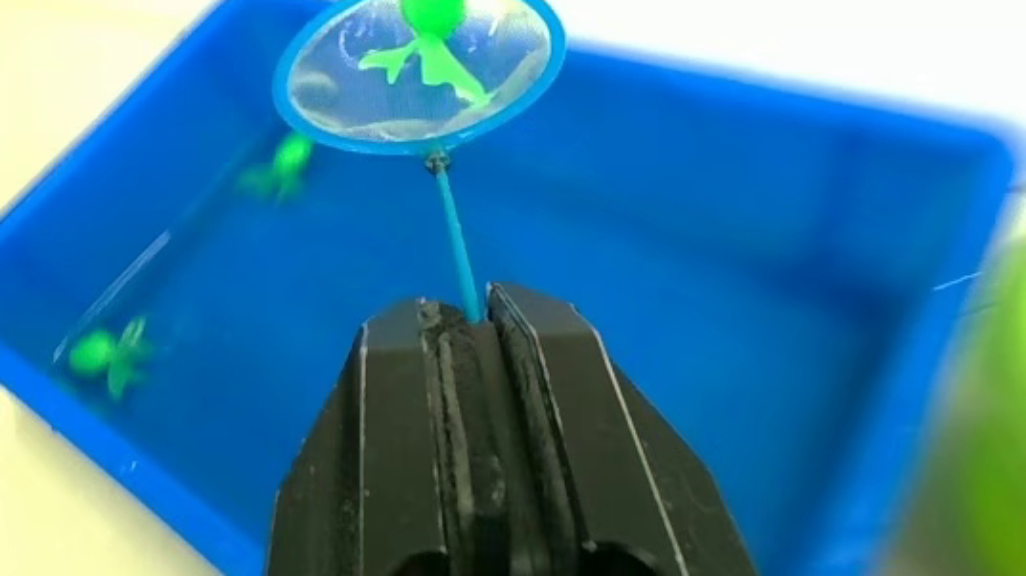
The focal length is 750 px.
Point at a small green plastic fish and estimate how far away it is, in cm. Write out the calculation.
Position in the image: (96, 356)
Endpoints: (78, 373), (149, 352)
Apparent span = √((149 − 78)² + (373 − 352)²) = 74 px
Physical span ≈ 3.0 cm
Distance from the camera = focal length × physical span / apparent span = 750 × 3.0 / 74 = 30.4 cm
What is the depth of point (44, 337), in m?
0.299
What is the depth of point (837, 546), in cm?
14.7
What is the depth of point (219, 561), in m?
0.179
